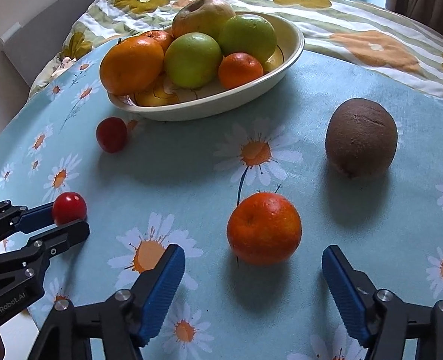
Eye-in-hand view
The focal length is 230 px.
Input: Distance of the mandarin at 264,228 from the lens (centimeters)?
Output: 10.2 cm
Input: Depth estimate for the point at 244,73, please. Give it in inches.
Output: 6.4 in
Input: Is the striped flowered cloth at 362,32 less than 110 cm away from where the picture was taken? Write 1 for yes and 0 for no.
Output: 1
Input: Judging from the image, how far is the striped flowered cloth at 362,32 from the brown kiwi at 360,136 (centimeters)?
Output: 73.1 cm
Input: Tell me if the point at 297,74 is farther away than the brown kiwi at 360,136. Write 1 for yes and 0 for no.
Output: 1
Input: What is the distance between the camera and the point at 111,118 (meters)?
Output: 0.189 m
